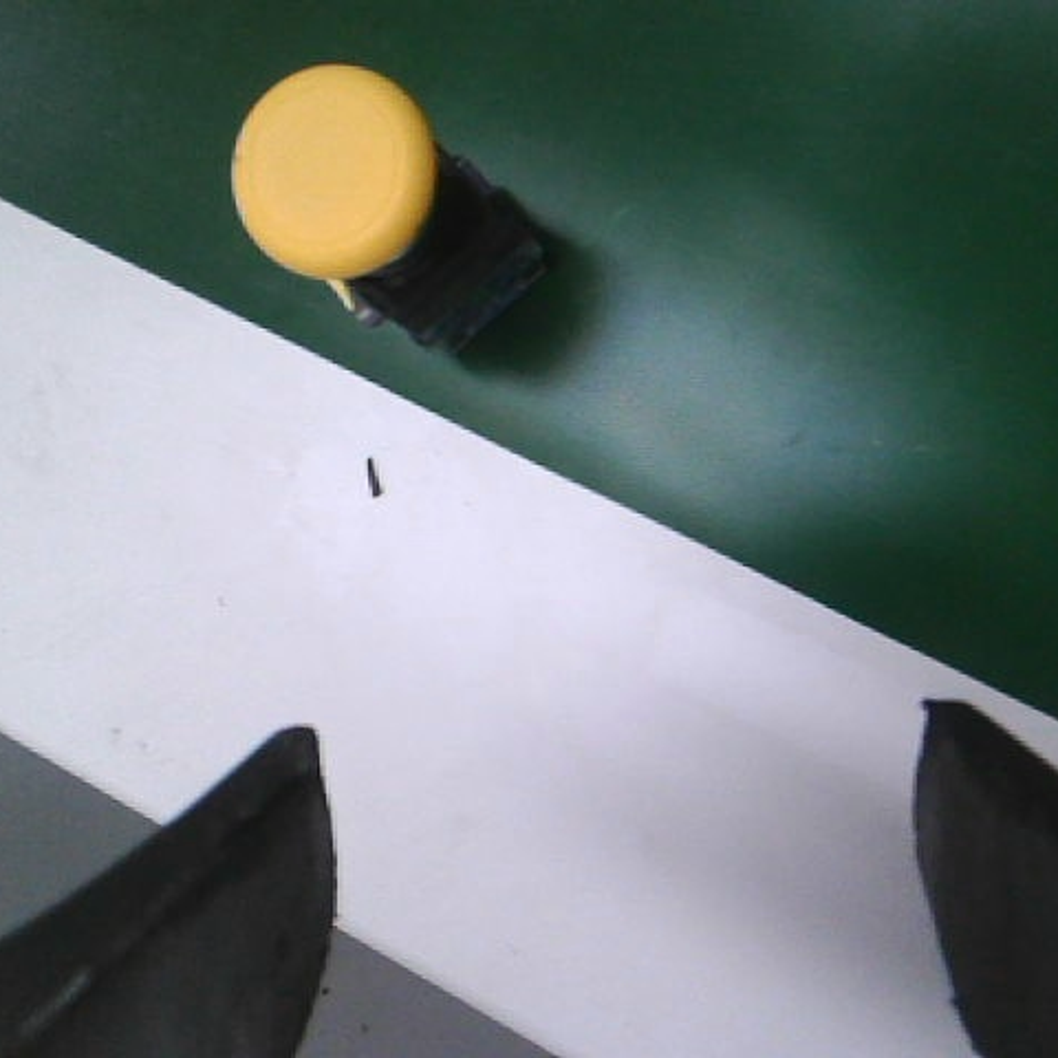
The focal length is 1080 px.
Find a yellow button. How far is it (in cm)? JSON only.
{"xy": [338, 155], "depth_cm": 18.8}
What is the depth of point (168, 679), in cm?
35.8
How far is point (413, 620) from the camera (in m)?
0.340
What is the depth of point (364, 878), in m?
0.339
